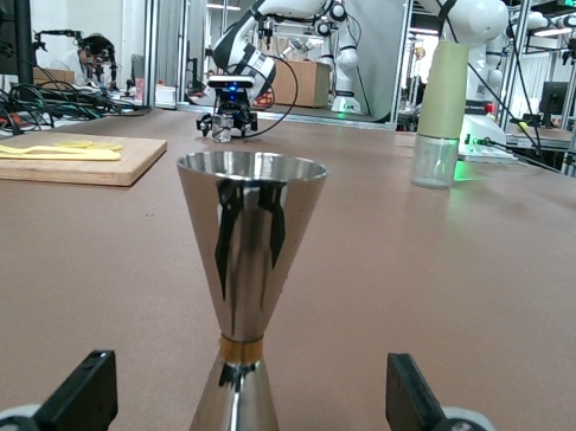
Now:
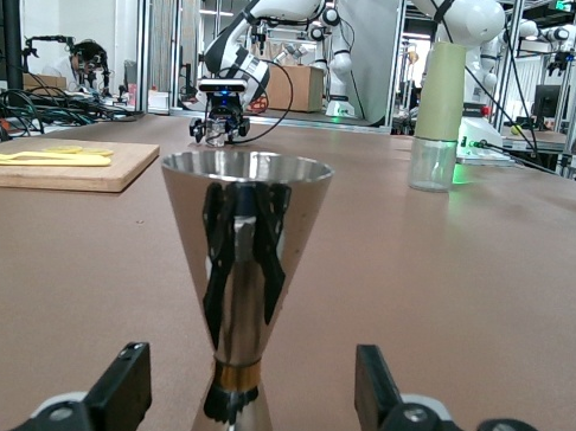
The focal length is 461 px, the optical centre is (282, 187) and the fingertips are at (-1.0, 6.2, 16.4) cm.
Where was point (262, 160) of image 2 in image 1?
[266, 160]
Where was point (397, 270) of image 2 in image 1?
[397, 264]
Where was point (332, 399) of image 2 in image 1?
[331, 381]
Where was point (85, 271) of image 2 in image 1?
[99, 261]
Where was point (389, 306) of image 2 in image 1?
[388, 297]
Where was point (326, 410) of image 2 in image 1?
[324, 389]
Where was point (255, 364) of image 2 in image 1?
[257, 341]
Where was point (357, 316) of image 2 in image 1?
[357, 307]
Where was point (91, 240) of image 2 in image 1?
[104, 232]
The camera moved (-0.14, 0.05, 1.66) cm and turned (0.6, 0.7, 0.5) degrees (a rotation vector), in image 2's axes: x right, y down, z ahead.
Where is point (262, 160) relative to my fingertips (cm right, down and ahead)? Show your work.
Match in image 1: (266, 160)
Lens distortion: small
With the camera's turn undone = (266, 160) rotated by (-0.6, -0.7, -0.5) degrees = (260, 165)
Shift in y = 165 - 160 = 5 px, too small to triangulate
Depth ≈ 14.4 cm
Right of the camera = (x - centre x) * depth / focal length = (262 - 282) * 14.4 / 461 = -0.6 cm
Down from the camera = (y - centre y) * depth / focal length = (160 - 187) * 14.4 / 461 = -0.8 cm
From the fingertips = (right, down, depth) - fingertips = (-0.6, -0.8, 14.4) - (-1.0, 6.2, 16.4) = (0.4, -7.0, -2.0) cm
Is that point where the fingertips would close? no
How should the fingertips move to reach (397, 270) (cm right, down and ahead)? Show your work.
Match in image 1: (397, 264)
Lens distortion: small
With the camera's turn undone = (397, 264) rotated by (-0.6, -0.7, -0.5) degrees = (392, 268)
Shift in x = 392 - 397 = -5 px, too small to triangulate
Depth ≈ 37.8 cm
Right of the camera = (x - centre x) * depth / focal length = (397 - 282) * 37.8 / 461 = 9.4 cm
Down from the camera = (y - centre y) * depth / focal length = (270 - 187) * 37.8 / 461 = 6.8 cm
From the fingertips = (right, down, depth) - fingertips = (9.4, 6.8, 37.8) - (-1.0, 6.2, 16.4) = (10.4, 0.6, 21.4) cm
Is that point where the fingertips would close? no
